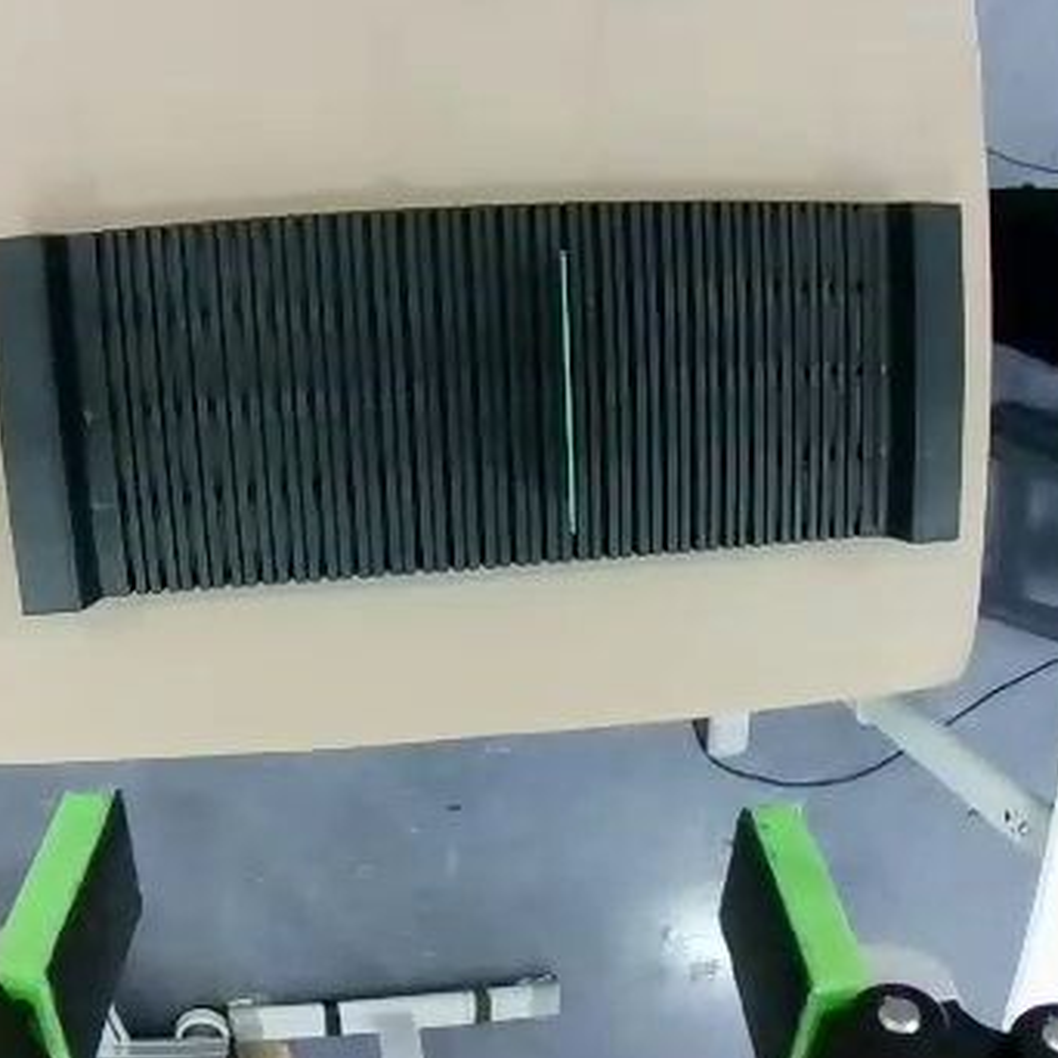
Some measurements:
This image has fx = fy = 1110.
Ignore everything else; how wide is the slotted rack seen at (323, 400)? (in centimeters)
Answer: Roughly 17.8 cm.
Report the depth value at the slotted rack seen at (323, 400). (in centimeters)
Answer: Roughly 53.0 cm.
